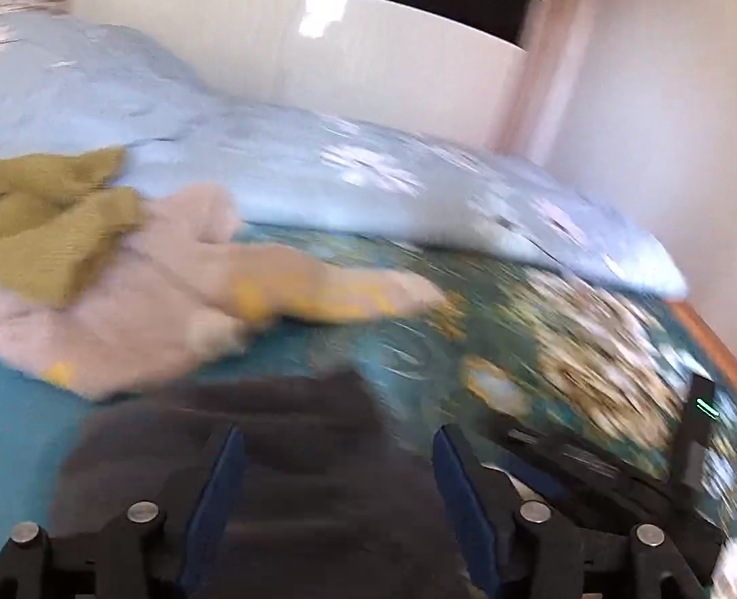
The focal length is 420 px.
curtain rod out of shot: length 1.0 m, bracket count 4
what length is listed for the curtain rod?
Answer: 1.0 m
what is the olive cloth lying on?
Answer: the pale pink fleecy item
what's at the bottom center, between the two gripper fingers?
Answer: a dark grey or black cloth
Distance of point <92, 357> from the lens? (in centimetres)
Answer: About 30.2 centimetres.
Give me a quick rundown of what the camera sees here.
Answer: A gripper is over a dark piece of fabric on a green-blue floral cover, with a pale pink fleecy item and an olive cloth to the left. A light blue flowered quilt lies across the back, in front of a pale panel. The image is motion-blurred.
